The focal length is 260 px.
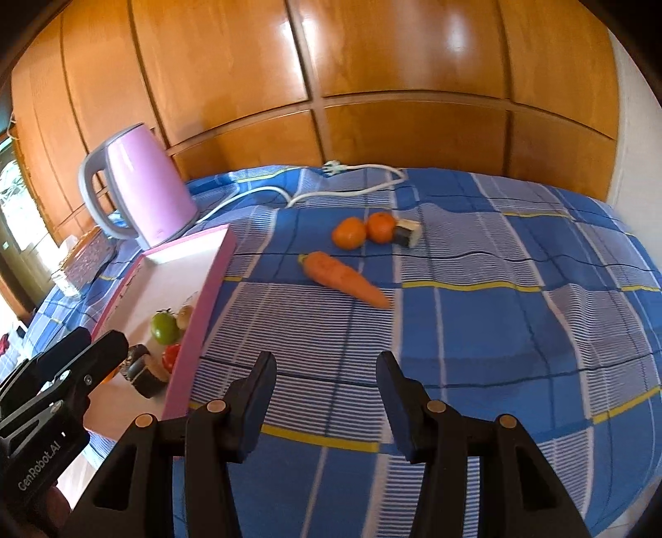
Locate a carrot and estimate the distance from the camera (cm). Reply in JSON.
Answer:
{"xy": [343, 278], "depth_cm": 23.2}

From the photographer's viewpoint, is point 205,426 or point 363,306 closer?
point 205,426

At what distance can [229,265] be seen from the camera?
1.023ft

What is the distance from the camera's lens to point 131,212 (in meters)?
0.33

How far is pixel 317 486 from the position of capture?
0.12 meters

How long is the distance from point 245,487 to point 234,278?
0.23 metres

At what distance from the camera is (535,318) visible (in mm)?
178

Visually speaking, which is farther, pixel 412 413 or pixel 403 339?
pixel 403 339

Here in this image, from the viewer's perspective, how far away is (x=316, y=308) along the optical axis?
0.783ft

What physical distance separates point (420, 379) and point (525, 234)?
10.22 inches

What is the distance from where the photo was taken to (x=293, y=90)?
1.209ft

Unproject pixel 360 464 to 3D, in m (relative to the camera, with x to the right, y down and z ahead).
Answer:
(0.022, 0.111, 0.132)

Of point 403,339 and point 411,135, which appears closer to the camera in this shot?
point 403,339

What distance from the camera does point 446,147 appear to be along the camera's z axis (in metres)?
0.40

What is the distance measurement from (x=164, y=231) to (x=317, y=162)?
32.8 centimetres

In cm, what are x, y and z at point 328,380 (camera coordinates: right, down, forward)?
(0.2, 6.9, 18.1)

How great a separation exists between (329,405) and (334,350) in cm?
4.8

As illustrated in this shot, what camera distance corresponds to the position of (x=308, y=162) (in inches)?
18.82
